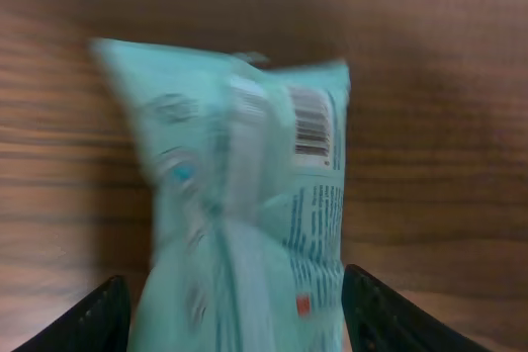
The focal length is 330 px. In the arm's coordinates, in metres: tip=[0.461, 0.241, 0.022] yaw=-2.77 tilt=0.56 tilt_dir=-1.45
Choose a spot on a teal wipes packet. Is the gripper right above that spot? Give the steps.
Teal wipes packet: pixel (238, 125)
Spot straight below the gripper: (225, 298)
Error right in the picture ≈ 0.004 m
Error up in the picture ≈ 0.054 m
Picture right, in the arm's axes = (cos(yaw), sin(yaw)) = (cos(-2.77), sin(-2.77)) = (-0.932, -0.363)
Picture up, in the arm's axes = (-sin(yaw), cos(yaw)) = (0.363, -0.932)
Move = error right × picture right + error up × picture up = 0.004 × (-0.932, -0.363) + 0.054 × (0.363, -0.932) = (0.016, -0.052) m
New position = tip + move = (0.461, 0.241) + (0.016, -0.052) = (0.477, 0.189) m
Distance to move = √(0.016² + (-0.052)²) = 0.054 m
Lined up (within 0.02 m)? 0.054 ≥ 0.02, so no
